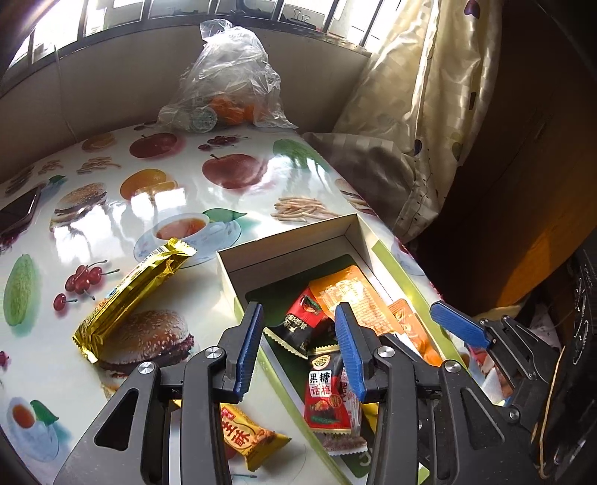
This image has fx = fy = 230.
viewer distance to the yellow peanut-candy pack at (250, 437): 107 millimeters
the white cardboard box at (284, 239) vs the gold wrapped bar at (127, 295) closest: the gold wrapped bar
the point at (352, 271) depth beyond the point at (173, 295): 44 millimeters
